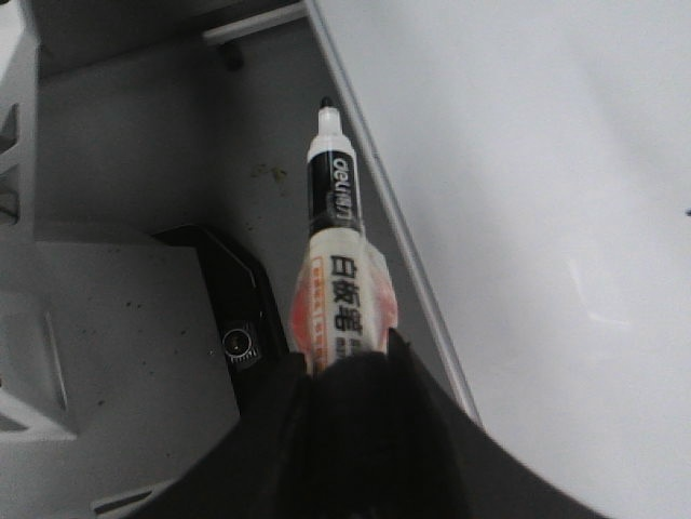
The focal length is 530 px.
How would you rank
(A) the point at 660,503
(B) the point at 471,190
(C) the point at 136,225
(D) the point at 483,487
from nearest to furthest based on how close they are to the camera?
(D) the point at 483,487
(A) the point at 660,503
(B) the point at 471,190
(C) the point at 136,225

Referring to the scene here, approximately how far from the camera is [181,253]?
2.941 feet

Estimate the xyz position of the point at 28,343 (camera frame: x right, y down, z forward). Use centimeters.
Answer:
(-31.2, 9.5, 53.3)

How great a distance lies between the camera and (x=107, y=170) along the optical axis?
3.854 feet

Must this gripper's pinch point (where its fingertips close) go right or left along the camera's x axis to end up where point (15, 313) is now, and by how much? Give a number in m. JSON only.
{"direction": "left", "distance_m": 0.325}

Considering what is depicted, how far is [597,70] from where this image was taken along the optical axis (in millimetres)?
302

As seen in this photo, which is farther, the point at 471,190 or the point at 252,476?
the point at 471,190

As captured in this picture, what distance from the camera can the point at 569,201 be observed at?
1.082 ft

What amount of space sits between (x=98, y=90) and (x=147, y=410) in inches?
33.07

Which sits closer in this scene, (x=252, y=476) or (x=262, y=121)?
(x=252, y=476)

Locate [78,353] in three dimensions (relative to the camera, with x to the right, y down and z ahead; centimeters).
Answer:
(-29.3, 11.7, 59.5)

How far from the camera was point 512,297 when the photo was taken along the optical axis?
1.237ft

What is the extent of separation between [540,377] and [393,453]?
12.81 inches

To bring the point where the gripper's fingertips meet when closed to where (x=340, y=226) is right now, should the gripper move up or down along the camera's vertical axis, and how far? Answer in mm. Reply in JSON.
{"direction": "up", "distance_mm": 38}

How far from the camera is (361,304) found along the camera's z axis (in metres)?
0.136

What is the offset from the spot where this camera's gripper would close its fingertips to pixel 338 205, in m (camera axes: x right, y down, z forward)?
(-0.004, -0.044, 0.039)

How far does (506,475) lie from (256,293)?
101.4 centimetres

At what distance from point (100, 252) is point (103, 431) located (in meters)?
0.225

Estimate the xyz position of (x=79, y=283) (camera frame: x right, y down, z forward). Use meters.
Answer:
(-0.311, 0.043, 0.634)

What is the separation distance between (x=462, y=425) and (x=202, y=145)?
1.183 metres

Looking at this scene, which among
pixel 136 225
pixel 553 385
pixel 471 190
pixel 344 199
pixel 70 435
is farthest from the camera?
pixel 136 225

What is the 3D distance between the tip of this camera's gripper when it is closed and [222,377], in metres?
0.804

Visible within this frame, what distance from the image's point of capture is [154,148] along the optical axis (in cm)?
118.5

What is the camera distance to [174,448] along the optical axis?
690 millimetres

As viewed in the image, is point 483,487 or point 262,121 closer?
point 483,487

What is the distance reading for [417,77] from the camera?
1.374 ft

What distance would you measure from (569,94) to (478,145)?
0.244 feet
